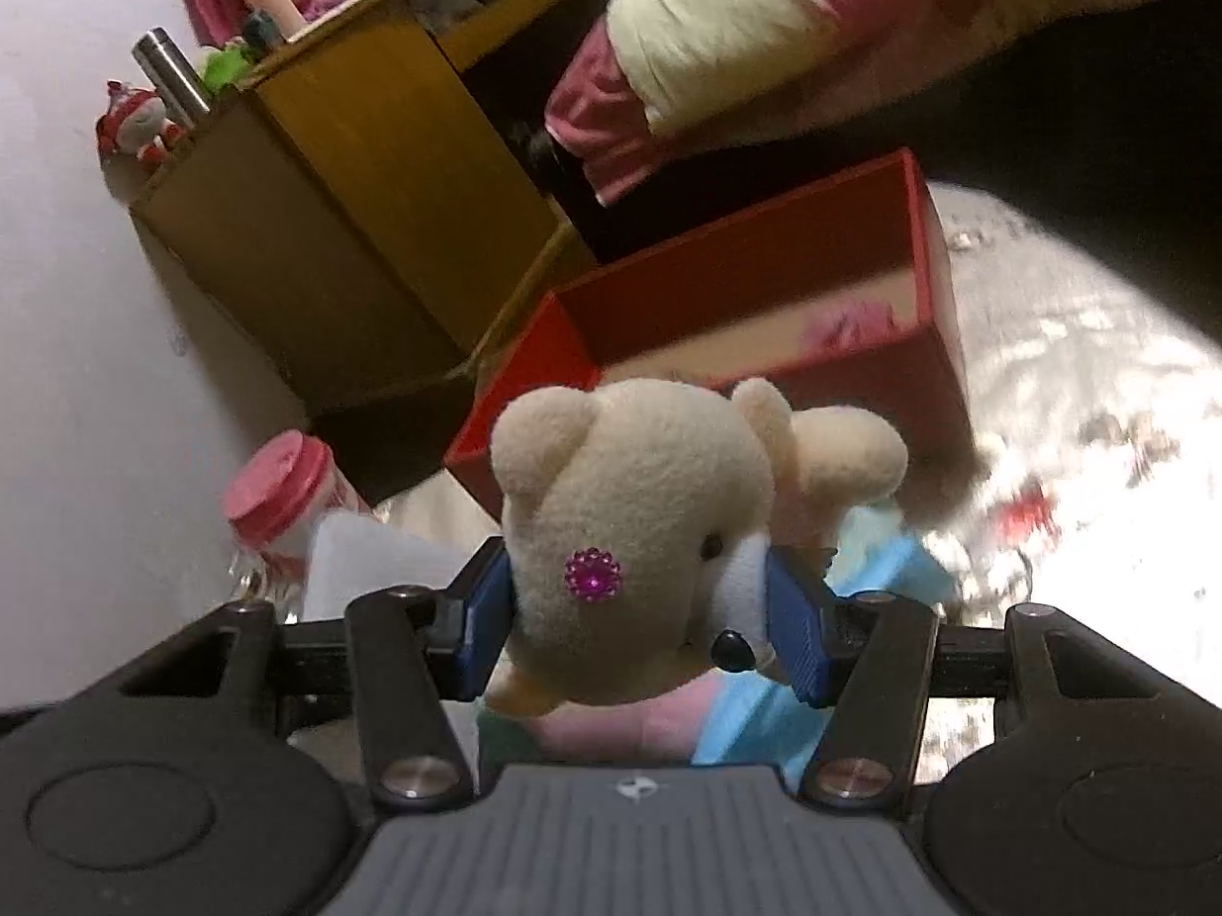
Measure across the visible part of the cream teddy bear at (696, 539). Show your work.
Physical size ≈ 5.3 cm
Endpoints: (695, 675), (698, 386)
Size in the image = √((698 − 695)² + (675 − 386)²) = 289 px
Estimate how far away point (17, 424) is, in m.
0.792
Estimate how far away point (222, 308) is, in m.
1.124
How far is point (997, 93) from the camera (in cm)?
49.3
